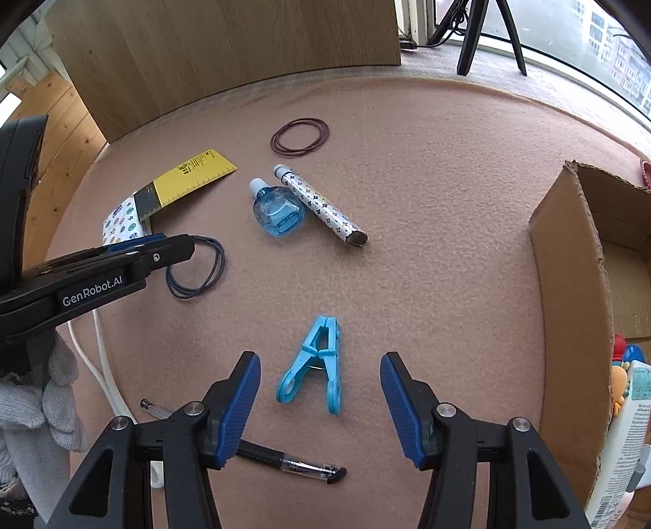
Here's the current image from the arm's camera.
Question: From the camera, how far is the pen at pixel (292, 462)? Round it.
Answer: That's 0.11 m.

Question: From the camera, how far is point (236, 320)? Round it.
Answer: That's 0.16 m.

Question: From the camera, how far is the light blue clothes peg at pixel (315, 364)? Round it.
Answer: That's 0.13 m.

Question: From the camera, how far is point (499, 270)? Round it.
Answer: That's 0.14 m.

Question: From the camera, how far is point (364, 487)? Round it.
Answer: That's 0.10 m.

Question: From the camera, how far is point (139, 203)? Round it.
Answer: That's 0.20 m.

